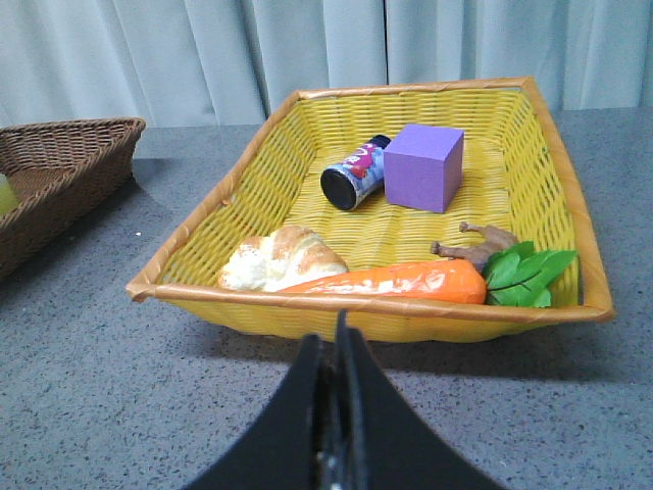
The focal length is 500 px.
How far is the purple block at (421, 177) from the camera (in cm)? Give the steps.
Actual size ≈ 8.1 cm
Opposite edges: (420, 209), (424, 126)
Size in pixels = √((424 - 420)² + (209 - 126)²) = 83 px
Distance from the camera = focal length × actual size / size in pixels = 500 × 8.1 / 83 = 48.8 cm
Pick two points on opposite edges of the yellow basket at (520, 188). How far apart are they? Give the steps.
Actual size ≈ 29.6 cm
Opposite edges: (176, 229), (584, 203)
Size in pixels = √((584 - 176)² + (229 - 203)²) = 409 px
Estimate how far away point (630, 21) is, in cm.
61.8
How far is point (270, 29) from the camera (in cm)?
71.4
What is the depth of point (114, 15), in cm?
75.2
